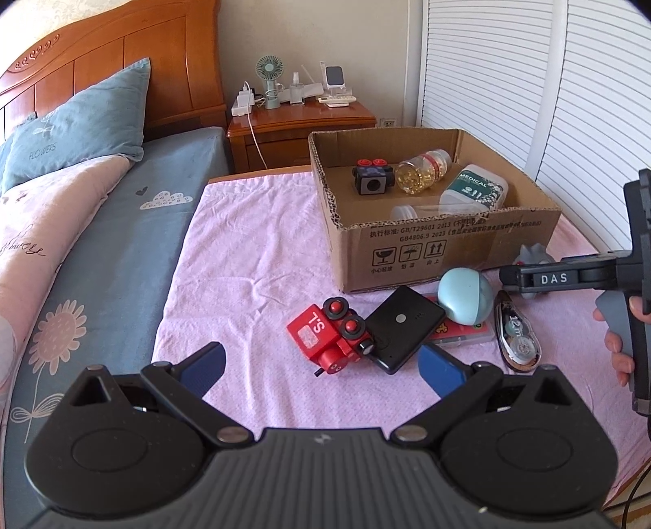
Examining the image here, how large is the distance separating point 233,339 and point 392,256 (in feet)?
0.499

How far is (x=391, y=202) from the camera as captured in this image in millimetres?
352

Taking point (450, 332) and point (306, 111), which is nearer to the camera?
point (450, 332)

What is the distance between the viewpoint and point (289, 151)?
35.96 inches

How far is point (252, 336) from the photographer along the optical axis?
25.0 centimetres

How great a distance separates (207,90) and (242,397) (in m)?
1.045

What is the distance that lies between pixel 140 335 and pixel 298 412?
0.270m

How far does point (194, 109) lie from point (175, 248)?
0.724 metres

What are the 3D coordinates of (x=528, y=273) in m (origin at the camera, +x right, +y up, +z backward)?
(0.157, 0.000, -0.191)

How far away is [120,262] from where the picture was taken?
45.1 centimetres

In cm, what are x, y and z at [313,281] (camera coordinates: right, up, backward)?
(-0.8, -0.8, -29.3)

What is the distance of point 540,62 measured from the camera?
0.455m

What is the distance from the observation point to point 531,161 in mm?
592

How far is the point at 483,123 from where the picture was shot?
791 mm

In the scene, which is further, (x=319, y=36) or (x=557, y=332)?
(x=319, y=36)

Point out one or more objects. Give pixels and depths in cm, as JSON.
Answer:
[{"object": "nightstand", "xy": [300, 122], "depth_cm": 84.9}, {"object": "tape dispenser", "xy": [516, 335], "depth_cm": 21.9}, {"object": "red toy train", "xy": [329, 340], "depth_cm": 20.9}, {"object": "capsule bottle", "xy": [422, 171], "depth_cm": 34.8}, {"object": "red flat pack", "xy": [463, 329], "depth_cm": 23.2}, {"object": "pale blue egg", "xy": [466, 294], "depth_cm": 23.0}]

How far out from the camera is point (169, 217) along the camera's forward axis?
1.801 ft

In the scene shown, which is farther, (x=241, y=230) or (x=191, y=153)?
(x=191, y=153)
